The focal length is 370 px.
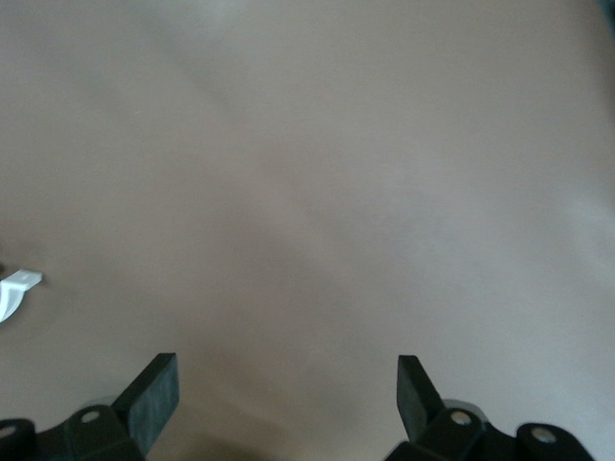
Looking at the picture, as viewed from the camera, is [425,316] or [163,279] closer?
[163,279]

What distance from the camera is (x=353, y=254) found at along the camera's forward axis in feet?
1.33

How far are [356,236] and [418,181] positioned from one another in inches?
3.33

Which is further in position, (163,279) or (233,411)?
(233,411)

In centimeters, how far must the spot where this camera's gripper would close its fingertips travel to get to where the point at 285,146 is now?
24.1

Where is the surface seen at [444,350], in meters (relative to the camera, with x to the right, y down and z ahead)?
(0.167, 0.144, 0.464)

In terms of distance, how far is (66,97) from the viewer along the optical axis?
327 millimetres

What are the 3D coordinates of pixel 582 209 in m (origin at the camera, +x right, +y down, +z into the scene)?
(0.294, -0.027, 0.399)

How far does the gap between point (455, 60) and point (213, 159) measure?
0.24m

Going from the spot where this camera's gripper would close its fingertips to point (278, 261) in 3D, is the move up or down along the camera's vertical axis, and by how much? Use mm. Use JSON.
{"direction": "up", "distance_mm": 33}

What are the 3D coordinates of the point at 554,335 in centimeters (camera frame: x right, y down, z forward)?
(30.8, 12.8, 46.6)

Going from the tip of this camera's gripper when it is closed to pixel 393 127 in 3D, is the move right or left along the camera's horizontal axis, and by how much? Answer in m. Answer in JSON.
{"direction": "right", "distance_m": 0.089}

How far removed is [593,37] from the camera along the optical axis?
1.088ft

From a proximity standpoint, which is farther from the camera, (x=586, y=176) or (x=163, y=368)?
(x=586, y=176)

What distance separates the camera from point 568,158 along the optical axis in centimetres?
37.5

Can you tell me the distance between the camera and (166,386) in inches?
5.51

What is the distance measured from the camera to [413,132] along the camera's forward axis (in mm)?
356

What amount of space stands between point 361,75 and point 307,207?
13.5 cm

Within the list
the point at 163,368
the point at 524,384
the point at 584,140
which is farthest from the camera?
the point at 524,384

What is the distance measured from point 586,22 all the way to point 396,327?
35.1 centimetres

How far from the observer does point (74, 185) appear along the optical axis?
35.8cm

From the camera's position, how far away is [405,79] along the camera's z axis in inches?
13.27

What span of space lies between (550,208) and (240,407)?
1.440ft

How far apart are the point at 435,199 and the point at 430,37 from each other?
0.15 m

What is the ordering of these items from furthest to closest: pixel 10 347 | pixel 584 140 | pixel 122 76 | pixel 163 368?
1. pixel 10 347
2. pixel 584 140
3. pixel 122 76
4. pixel 163 368

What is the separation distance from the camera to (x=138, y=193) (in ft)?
1.20

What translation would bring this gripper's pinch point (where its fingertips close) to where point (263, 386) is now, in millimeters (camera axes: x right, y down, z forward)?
(-49, 131, 307)
